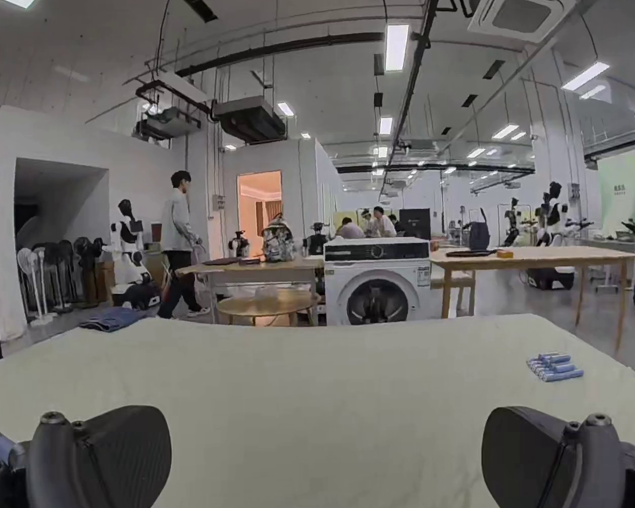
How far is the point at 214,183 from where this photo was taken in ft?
21.398

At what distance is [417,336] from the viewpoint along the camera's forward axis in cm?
90.7

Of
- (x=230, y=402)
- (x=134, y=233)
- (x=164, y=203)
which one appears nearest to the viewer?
(x=230, y=402)

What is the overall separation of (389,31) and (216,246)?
18.226 ft

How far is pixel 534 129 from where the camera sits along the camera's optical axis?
17.236 ft

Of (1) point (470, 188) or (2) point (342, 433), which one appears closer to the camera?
(2) point (342, 433)

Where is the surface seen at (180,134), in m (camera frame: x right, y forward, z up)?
(-3.231, 6.011, 2.858)

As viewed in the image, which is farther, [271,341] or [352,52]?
[352,52]

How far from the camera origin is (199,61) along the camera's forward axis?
5.371m

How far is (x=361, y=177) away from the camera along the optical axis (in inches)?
335.78

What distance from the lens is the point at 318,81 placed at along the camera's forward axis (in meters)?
7.487

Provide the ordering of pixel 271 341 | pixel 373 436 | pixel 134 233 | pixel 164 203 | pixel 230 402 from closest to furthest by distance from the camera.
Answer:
pixel 373 436
pixel 230 402
pixel 271 341
pixel 134 233
pixel 164 203

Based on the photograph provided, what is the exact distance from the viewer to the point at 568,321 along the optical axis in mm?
2125

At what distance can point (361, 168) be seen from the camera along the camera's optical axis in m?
8.468

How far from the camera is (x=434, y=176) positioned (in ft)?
25.449

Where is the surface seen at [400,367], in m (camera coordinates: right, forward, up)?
(0.223, 0.716, -0.303)

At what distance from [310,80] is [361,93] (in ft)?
5.563

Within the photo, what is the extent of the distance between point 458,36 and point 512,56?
1754 millimetres

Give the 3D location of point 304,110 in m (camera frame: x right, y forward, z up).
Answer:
(-0.450, 8.614, 4.616)

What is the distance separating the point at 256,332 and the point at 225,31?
253.62 inches

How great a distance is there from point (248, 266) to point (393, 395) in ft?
4.483

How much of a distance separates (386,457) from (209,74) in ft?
24.505

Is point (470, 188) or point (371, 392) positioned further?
point (470, 188)
